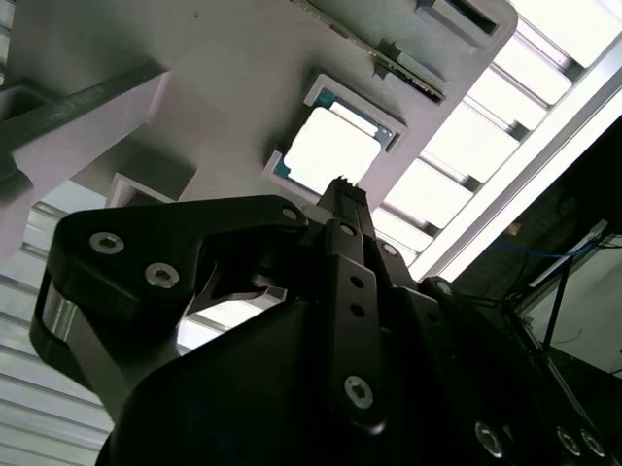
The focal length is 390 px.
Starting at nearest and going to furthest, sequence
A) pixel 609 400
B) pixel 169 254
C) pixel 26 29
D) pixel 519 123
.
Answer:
1. pixel 169 254
2. pixel 26 29
3. pixel 519 123
4. pixel 609 400

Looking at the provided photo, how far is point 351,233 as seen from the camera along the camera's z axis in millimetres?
126

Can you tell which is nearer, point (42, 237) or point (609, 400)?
point (42, 237)

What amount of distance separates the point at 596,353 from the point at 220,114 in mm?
1597

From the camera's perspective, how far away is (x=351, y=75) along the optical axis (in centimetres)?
20.0

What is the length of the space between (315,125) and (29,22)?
0.492 feet

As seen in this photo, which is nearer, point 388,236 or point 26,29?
point 26,29

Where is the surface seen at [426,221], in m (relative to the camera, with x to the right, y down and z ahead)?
(0.078, -0.006, 0.258)

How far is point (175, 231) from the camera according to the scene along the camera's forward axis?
8.7cm

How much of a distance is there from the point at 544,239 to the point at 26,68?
128.0 centimetres

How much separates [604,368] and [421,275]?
1.524 meters

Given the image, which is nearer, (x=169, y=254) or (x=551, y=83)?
(x=169, y=254)

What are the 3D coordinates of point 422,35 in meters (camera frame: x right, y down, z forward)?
(0.056, -0.098, 0.190)

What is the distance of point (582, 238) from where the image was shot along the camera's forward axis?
0.937 m

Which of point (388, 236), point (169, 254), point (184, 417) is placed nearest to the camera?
point (184, 417)

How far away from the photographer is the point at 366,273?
0.336ft

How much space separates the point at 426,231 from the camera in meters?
0.263

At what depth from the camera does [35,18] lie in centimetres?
18.8

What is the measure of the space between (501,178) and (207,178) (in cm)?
18.2

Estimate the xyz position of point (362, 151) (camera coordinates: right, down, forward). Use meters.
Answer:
(0.029, -0.043, 0.209)

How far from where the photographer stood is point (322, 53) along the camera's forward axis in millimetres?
195

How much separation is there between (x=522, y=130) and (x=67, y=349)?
9.57 inches

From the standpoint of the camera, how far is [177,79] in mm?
201
